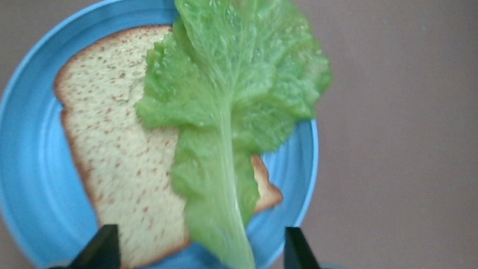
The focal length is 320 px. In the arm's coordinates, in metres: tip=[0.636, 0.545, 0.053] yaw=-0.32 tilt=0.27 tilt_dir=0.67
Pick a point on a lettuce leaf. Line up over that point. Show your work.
Lettuce leaf: pixel (241, 72)
Going straight down, the gripper lands at: (201, 229)
Gap right in the picture ≈ 0.023 m
Gap up in the picture ≈ 0.090 m
Picture right, in the arm's axes = (cos(yaw), sin(yaw)) = (cos(-0.32), sin(-0.32)) = (0.949, -0.315)
Picture up, in the arm's axes = (-sin(yaw), cos(yaw)) = (0.315, 0.949)
Move = gap right · picture right + gap up · picture up = 0.023 · (0.949, -0.315) + 0.090 · (0.315, 0.949) = (0.050, 0.078) m
Target = tip + move = (0.636, 0.545) + (0.050, 0.078) = (0.686, 0.623) m
Length of the move = √(0.050² + 0.078²) = 0.093 m
Already lined up (within 0.02 m)? 0.093 ≥ 0.02, so no
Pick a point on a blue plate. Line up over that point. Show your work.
Blue plate: pixel (46, 210)
Going straight down, the gripper lands at: (201, 229)
Gap right in the picture ≈ -0.094 m
Gap up in the picture ≈ 0.009 m
Picture right, in the arm's axes = (cos(yaw), sin(yaw)) = (cos(-0.32), sin(-0.32)) = (0.949, -0.315)
Picture up, in the arm's axes = (-sin(yaw), cos(yaw)) = (0.315, 0.949)
Move = gap right · picture right + gap up · picture up = -0.094 · (0.949, -0.315) + 0.009 · (0.315, 0.949) = (-0.086, 0.038) m
Target = tip + move = (0.636, 0.545) + (-0.086, 0.038) = (0.550, 0.583) m
Length of the move = √((-0.086)² + 0.038²) = 0.094 m
Already lined up (within 0.02 m)? 0.094 ≥ 0.02, so no
